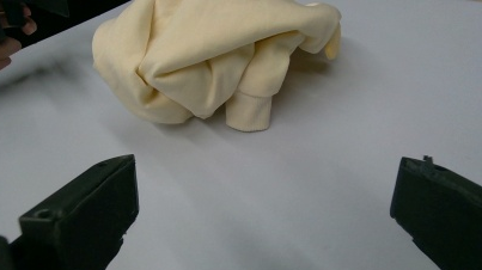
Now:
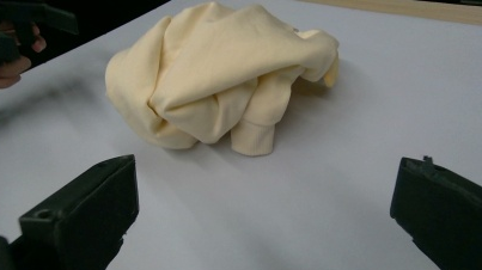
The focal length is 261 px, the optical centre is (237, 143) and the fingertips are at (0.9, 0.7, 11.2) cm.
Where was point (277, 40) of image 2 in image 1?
[275, 3]
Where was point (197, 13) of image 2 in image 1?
out of view
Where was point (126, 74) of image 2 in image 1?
[114, 41]
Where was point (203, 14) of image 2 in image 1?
out of view
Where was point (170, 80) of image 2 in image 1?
[160, 45]
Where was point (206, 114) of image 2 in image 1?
[198, 82]
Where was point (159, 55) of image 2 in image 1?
[150, 23]
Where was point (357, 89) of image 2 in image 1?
[358, 65]
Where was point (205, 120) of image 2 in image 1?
[197, 89]
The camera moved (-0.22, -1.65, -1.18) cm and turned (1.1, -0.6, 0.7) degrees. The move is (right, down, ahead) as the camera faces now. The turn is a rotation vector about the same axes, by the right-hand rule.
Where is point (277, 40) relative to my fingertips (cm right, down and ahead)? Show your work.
In image 1: (275, 3)
Lens distortion: small
Without the rotation = (275, 3) rotated by (-1.1, 0.6, -0.7) degrees = (276, 9)
Disparity in y = 9 - 40 = -31 px
Pixels from centre = 9 - 143 = -134 px
Depth = (focal length * move down - pixels from centre * move ahead) / disparity = (261 * (-1.65) - (-134) * (-1.18)) / (-31) = (-430.65 - 158.12) / (-31) = -588.77 / (-31) = 19.0 cm
Right of the camera = (x - centre x) * depth / focal length = (277 - 237) * 19.0 / 261 = 2.9 cm
Down from the camera = (y - centre y) * depth / focal length = (40 - 143) * 19.0 / 261 = -7.5 cm
From the fingertips = (right, down, depth) - fingertips = (2.9, -7.5, 19.0) - (0.9, 0.7, 11.2) = (2.0, -8.2, 7.8) cm
If I closed now, would that point be between the fingertips? no
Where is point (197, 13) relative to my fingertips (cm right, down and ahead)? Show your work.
In image 1: out of view, so can't triangulate
Estimated depth: about 22.0 cm
Right of the camera = (x - centre x) * depth / focal length = (197 - 237) * 22.0 / 261 = -3.4 cm
Down from the camera = (y - centre y) * depth / focal length = (13 - 143) * 22.0 / 261 = -11.0 cm
From the fingertips = (right, down, depth) - fingertips = (-3.4, -11.0, 22.0) - (0.9, 0.7, 11.2) = (-4.3, -11.7, 10.8) cm
If I closed now, would that point be between the fingertips? no
